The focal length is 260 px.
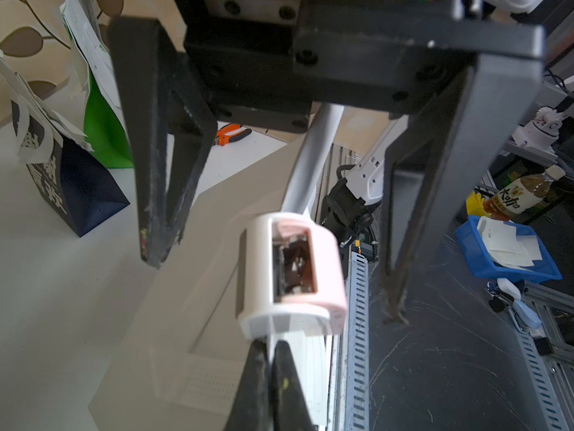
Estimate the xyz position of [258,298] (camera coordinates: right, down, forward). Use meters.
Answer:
(-0.010, 0.026, 0.085)

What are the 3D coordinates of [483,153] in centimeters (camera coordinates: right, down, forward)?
(5.6, -1.7, 7.7)

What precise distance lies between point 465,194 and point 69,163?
0.45 metres

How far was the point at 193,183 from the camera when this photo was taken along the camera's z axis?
0.12m

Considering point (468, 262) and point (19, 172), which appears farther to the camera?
point (468, 262)

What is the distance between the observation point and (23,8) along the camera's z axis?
0.50 m

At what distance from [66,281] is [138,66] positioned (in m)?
0.45

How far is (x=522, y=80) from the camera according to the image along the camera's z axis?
6.9 centimetres

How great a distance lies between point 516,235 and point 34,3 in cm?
121.8

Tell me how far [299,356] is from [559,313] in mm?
828

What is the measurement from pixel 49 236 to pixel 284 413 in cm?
53.0

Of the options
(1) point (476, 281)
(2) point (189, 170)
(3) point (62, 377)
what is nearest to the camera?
(2) point (189, 170)

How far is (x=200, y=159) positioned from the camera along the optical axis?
0.12m

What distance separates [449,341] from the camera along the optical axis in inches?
20.08

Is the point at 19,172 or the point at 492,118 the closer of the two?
the point at 492,118

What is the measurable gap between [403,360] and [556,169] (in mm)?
561

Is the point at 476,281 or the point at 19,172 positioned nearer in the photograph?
the point at 19,172

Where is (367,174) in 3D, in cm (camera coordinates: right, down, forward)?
(13.3, -6.4, 43.7)

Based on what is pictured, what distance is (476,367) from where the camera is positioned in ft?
1.63

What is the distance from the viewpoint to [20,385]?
30.6 cm

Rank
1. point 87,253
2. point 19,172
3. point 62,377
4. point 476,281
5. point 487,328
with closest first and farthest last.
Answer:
1. point 62,377
2. point 87,253
3. point 19,172
4. point 487,328
5. point 476,281

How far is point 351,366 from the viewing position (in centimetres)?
43.3

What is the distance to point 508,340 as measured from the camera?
0.55 m
